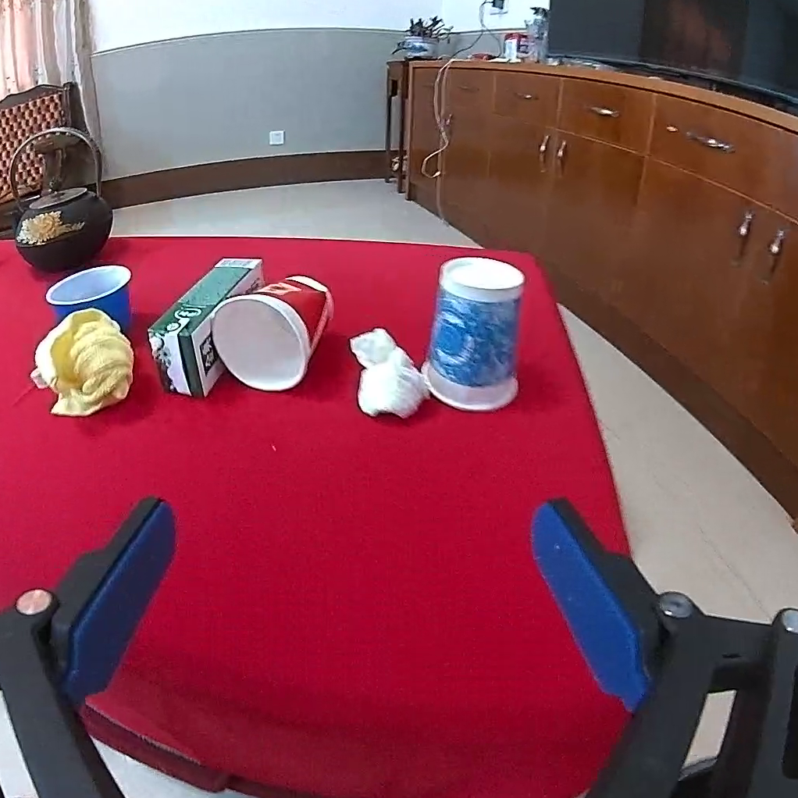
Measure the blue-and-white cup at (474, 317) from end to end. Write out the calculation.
True span ≈ 10.2 cm
Endpoints: (468, 409), (478, 257)
Apparent span = √((478 - 468)² + (409 - 257)²) = 152 px
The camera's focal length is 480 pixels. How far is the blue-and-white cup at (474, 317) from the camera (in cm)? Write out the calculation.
Depth = focal length × true span / apparent span = 480 × 10.2 / 152 = 32.2 cm
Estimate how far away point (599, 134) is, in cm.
110.2
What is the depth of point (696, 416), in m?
0.97
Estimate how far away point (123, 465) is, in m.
0.27
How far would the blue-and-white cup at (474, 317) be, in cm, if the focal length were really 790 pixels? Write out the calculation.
Depth = focal length × true span / apparent span = 790 × 10.2 / 152 = 53.0 cm
